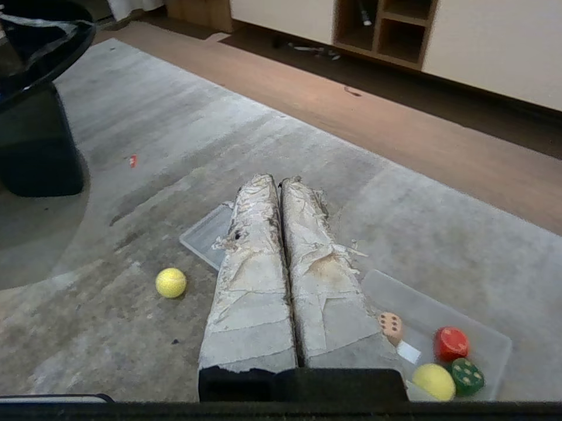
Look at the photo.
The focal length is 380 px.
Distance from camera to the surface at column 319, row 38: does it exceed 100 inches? nope
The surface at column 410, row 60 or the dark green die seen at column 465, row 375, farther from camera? The surface at column 410, row 60 is more distant.
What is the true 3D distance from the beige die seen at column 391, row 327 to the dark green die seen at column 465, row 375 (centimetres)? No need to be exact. Around 14 centimetres.
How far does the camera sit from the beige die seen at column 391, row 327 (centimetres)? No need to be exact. Roughly 72 centimetres from the viewpoint.
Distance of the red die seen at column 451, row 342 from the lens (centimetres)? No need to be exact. Close to 70 centimetres.
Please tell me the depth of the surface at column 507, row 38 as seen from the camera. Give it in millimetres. Around 1119 millimetres.
